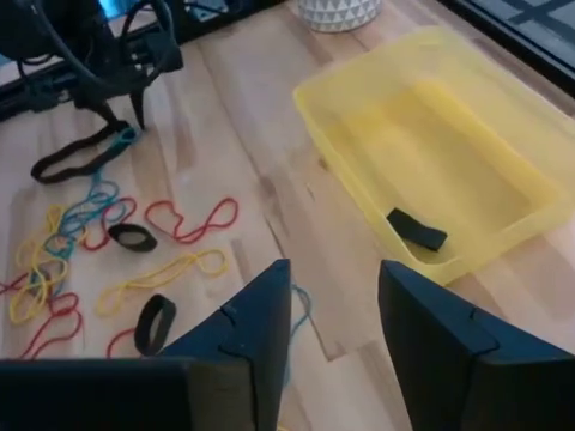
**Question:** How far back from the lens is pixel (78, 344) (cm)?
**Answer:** 38.7

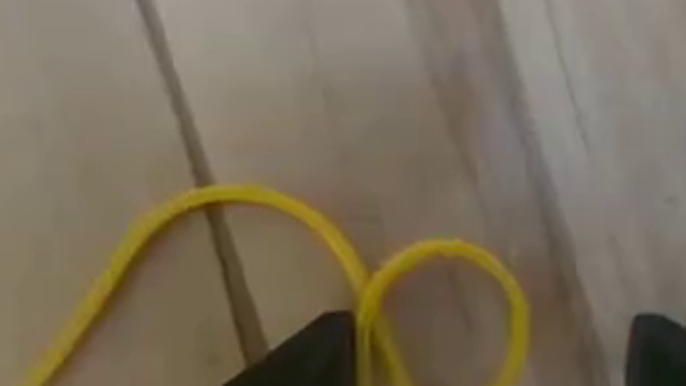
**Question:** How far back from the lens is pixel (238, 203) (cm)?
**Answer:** 11.2

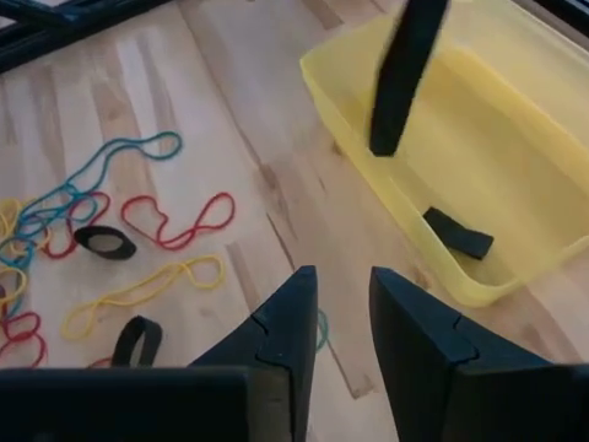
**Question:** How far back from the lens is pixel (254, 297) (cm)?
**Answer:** 31.8

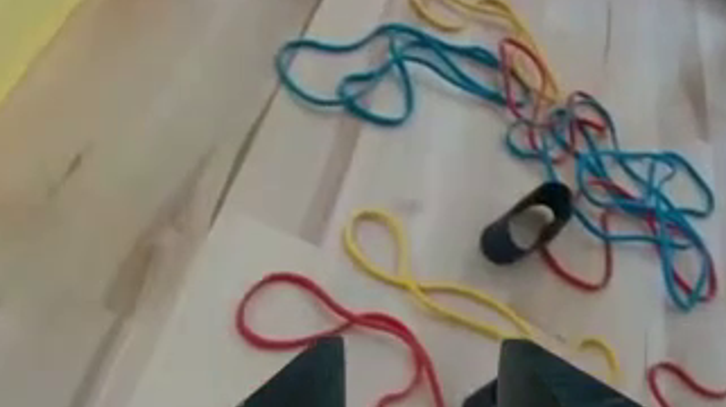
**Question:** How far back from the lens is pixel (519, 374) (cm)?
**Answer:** 9.4

